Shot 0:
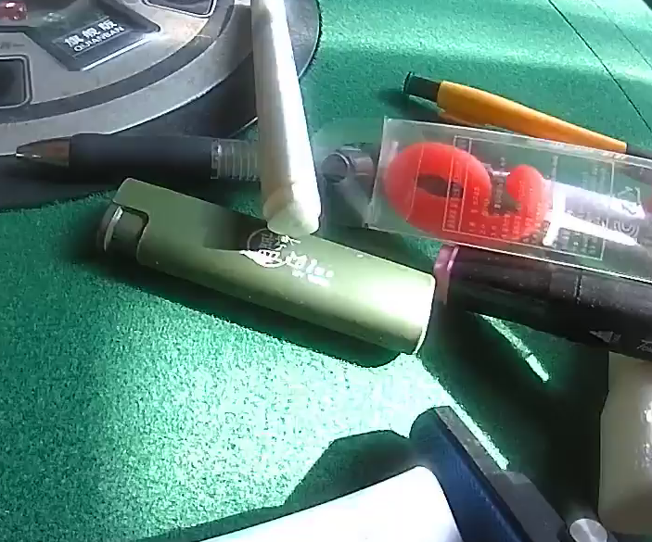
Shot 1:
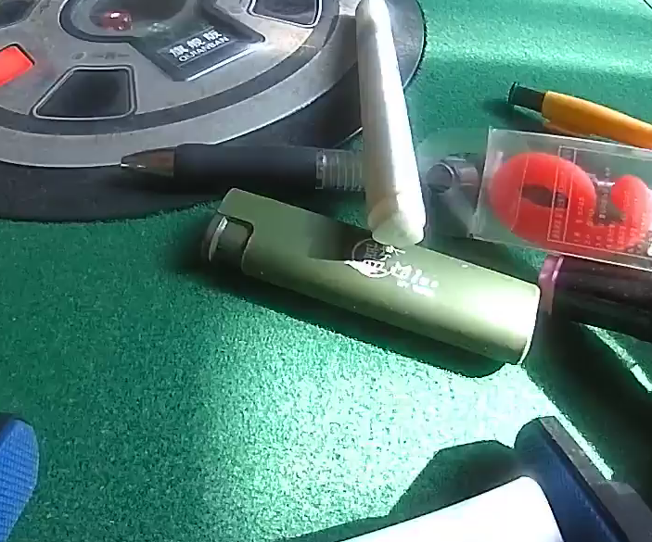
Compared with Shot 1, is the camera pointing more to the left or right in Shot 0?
right
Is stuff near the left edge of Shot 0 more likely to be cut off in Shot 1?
no
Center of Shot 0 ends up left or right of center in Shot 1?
right
